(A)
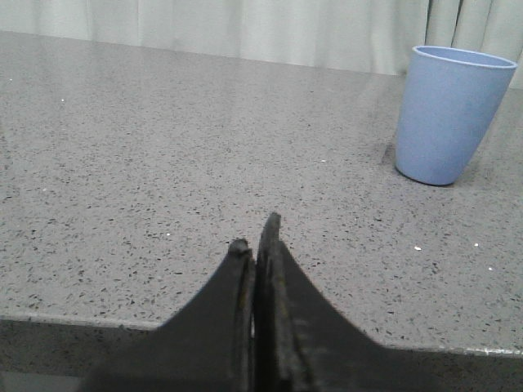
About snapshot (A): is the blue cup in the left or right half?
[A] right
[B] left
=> A
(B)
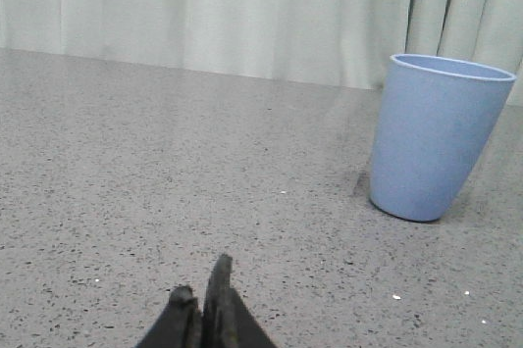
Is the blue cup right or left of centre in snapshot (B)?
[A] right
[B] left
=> A
